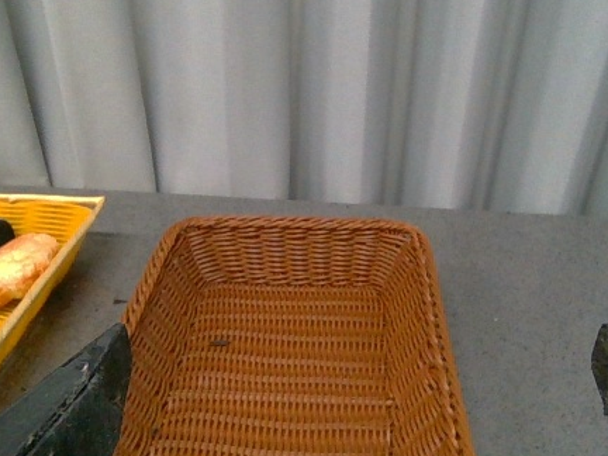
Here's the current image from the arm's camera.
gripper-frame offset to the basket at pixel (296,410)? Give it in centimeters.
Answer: left by 1.5 cm, down by 26.0 cm and forward by 20.6 cm
